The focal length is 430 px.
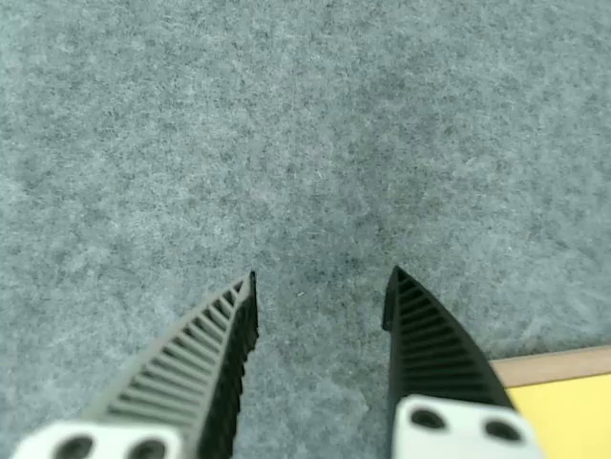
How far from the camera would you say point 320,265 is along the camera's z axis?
185 millimetres

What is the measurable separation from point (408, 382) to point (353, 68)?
0.528 ft

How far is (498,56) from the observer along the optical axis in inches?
8.73

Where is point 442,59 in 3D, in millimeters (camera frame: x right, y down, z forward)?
(73, -83, 218)

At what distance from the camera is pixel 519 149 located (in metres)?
0.213

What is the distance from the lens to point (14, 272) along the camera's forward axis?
0.548 ft

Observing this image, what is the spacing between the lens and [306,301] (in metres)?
0.182

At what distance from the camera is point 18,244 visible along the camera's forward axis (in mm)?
169

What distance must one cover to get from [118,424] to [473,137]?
19.5 centimetres

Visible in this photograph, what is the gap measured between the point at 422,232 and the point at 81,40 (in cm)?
17.3

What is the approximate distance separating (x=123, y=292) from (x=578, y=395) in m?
0.175

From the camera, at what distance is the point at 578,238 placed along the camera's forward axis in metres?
0.209

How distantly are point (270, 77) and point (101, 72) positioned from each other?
73 millimetres

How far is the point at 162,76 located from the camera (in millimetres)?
192

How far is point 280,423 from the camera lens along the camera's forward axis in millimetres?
172

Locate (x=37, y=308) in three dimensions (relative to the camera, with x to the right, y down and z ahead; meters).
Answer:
(-0.099, 0.031, 0.166)

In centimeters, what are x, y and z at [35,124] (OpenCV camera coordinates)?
(-10.8, -4.1, 18.0)

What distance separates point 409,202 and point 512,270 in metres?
0.058
